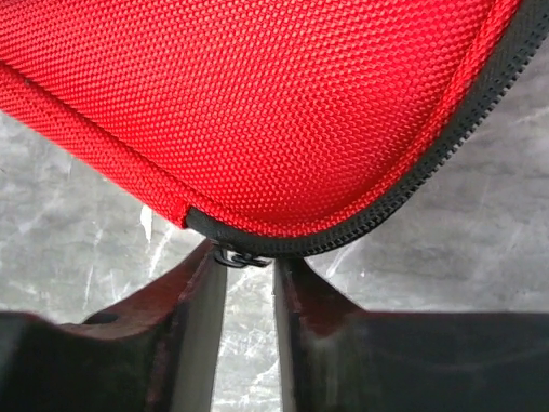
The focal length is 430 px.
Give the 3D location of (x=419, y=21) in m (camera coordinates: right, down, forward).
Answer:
(0.029, -0.037, 0.084)

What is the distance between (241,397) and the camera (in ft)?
0.761

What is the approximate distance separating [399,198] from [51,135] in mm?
101

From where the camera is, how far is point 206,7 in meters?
0.094

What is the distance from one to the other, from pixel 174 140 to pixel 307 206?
0.038m

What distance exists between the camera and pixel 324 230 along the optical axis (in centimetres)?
10.2

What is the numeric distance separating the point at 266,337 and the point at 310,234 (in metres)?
0.131

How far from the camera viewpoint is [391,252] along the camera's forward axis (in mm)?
193

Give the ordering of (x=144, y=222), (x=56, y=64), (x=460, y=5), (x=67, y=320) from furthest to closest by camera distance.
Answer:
1. (x=67, y=320)
2. (x=144, y=222)
3. (x=56, y=64)
4. (x=460, y=5)

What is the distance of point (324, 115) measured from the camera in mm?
94

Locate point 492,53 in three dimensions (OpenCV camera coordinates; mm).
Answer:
(44, -31, 84)

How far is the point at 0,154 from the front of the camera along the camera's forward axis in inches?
9.51

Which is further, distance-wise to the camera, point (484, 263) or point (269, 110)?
point (484, 263)

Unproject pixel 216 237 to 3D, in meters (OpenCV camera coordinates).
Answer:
(-0.016, 0.008, 0.114)

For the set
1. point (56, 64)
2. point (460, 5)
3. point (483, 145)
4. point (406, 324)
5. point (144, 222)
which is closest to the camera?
point (406, 324)

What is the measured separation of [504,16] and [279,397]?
0.203 m

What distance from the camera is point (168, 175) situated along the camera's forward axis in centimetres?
11.4

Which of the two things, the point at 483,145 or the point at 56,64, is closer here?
the point at 56,64

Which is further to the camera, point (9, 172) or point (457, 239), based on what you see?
point (9, 172)

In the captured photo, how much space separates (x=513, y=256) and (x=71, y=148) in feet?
0.572

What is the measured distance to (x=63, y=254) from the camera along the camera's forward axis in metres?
0.244

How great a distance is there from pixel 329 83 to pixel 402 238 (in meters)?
0.116

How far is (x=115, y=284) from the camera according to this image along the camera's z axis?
0.239 metres
